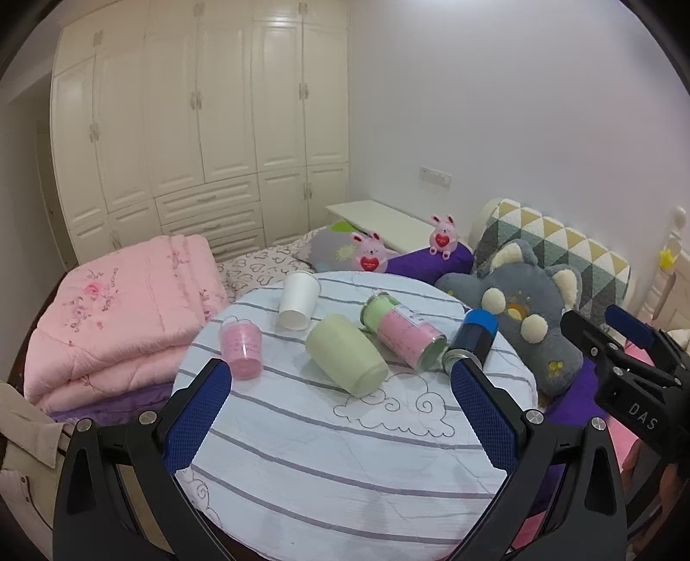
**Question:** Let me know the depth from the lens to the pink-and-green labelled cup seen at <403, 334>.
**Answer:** 36.4cm.

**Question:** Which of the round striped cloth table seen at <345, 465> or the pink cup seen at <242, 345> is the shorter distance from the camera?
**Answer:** The round striped cloth table.

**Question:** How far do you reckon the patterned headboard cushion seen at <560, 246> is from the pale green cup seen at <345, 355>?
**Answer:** 92.1cm.

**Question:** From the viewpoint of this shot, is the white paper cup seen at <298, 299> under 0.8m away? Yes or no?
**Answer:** Yes.

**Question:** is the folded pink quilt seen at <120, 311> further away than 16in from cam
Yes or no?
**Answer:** Yes.

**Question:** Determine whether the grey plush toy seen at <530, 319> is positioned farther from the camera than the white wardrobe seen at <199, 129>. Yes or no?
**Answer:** No.

